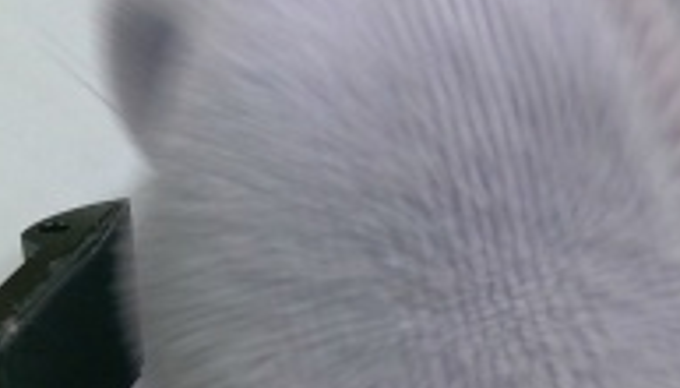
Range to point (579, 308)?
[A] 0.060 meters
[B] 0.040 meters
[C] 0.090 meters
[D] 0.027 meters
A
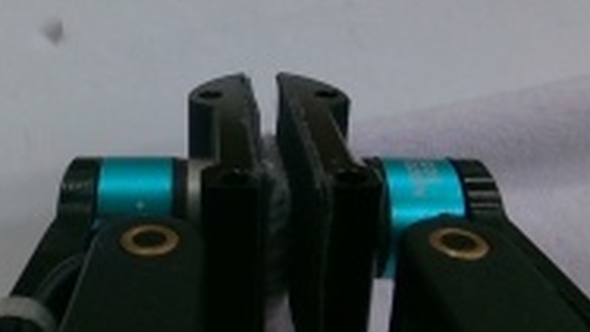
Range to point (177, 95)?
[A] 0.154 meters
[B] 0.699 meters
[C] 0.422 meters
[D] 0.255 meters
A
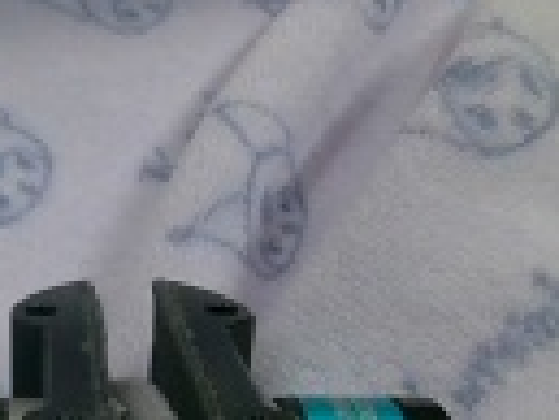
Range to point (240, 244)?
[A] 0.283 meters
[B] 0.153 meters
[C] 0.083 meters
B
